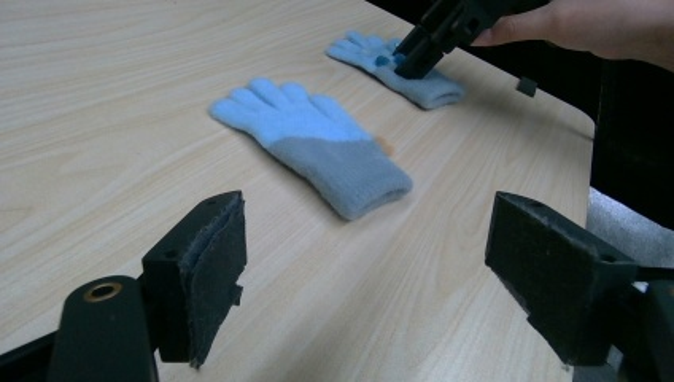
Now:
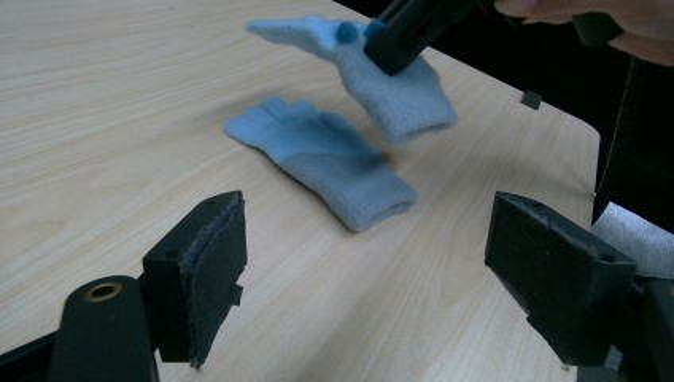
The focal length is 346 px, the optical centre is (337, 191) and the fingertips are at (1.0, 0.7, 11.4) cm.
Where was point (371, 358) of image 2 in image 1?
[363, 354]
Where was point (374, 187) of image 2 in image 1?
[368, 173]
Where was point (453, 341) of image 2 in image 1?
[449, 334]
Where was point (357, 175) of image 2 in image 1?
[350, 161]
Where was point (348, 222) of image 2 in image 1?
[340, 210]
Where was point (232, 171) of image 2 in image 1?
[218, 155]
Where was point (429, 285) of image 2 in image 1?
[424, 276]
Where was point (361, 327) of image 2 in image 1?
[354, 320]
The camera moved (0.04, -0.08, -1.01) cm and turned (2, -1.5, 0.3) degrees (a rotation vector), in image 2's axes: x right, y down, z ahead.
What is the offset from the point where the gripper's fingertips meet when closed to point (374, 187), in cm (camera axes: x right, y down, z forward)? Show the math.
Same point in image 1: (368, 173)
Lens distortion: small
Corrected for the turn = (368, 173) rotated by (-2, 1.5, -0.3) degrees = (377, 185)
Shift in x = 377 - 374 = 3 px, too small to triangulate
Depth by eye ≈ 20.6 cm
Right of the camera = (x - centre x) * depth / focal length = (374 - 337) * 20.6 / 346 = 2.2 cm
Down from the camera = (y - centre y) * depth / focal length = (187 - 191) * 20.6 / 346 = -0.2 cm
From the fingertips = (right, down, depth) - fingertips = (2.2, -0.2, 20.6) - (1.0, 0.7, 11.4) = (1.2, -0.9, 9.2) cm
Between the fingers? no
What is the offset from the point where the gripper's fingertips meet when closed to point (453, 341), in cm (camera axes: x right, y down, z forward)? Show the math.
Same point in image 1: (449, 334)
Lens distortion: small
Corrected for the turn = (449, 334) rotated by (-2, 1.5, -0.3) degrees = (462, 349)
Shift in x = 462 - 453 = 9 px, too small to triangulate
Depth by eye ≈ 16.5 cm
Right of the camera = (x - centre x) * depth / focal length = (453 - 337) * 16.5 / 346 = 5.5 cm
Down from the camera = (y - centre y) * depth / focal length = (341 - 191) * 16.5 / 346 = 7.2 cm
From the fingertips = (right, down, depth) - fingertips = (5.5, 7.2, 16.5) - (1.0, 0.7, 11.4) = (4.5, 6.5, 5.1) cm
Between the fingers? no
